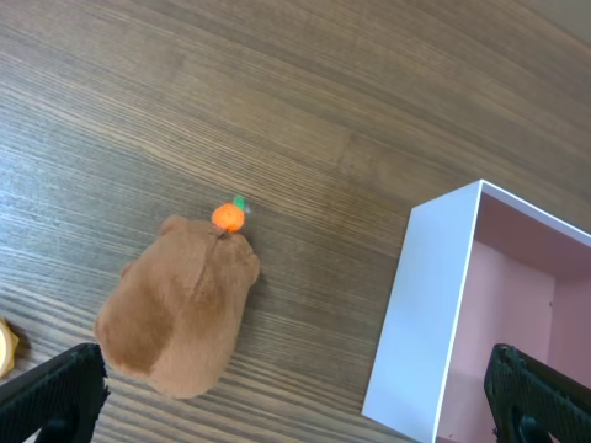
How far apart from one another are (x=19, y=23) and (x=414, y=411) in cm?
41.0

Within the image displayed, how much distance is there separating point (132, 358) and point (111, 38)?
10.22 inches

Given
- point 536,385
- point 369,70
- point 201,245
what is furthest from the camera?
point 369,70

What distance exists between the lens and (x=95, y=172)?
30.1 centimetres

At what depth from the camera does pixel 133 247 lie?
298 millimetres

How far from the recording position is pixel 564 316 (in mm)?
394

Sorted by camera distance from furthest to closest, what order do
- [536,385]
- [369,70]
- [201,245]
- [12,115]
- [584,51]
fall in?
[584,51]
[369,70]
[12,115]
[201,245]
[536,385]

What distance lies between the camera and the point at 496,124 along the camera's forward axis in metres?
0.45

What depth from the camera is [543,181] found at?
0.45 meters

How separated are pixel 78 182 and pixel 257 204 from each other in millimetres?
136

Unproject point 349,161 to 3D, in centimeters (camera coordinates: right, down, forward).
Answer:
(5.0, -5.6, 37.3)

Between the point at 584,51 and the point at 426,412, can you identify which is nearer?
the point at 426,412

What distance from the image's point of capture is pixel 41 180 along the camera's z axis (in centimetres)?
28.8

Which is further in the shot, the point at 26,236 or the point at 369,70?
the point at 369,70

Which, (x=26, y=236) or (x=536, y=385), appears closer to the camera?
(x=536, y=385)

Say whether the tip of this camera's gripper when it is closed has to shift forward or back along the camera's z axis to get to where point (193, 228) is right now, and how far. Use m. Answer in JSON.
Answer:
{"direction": "forward", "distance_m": 0.167}

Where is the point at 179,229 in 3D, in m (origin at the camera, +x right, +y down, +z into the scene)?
(-0.075, 0.005, 0.260)

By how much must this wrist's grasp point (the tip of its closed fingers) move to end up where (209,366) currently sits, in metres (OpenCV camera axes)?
(-0.049, 0.050, 0.137)

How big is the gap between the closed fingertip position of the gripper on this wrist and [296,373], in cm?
23.6

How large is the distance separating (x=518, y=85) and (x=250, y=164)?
13.80 inches

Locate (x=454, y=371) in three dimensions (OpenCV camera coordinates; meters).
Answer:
(0.145, 0.136, 0.360)

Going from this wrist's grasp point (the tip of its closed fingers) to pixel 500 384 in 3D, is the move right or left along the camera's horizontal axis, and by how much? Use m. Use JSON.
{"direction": "right", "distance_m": 0.046}

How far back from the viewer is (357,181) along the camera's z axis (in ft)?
1.22

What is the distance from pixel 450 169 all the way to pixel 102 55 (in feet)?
1.10

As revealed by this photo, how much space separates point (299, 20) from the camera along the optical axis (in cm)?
39.3

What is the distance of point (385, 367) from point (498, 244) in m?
0.17

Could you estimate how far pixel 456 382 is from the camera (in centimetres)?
35.8
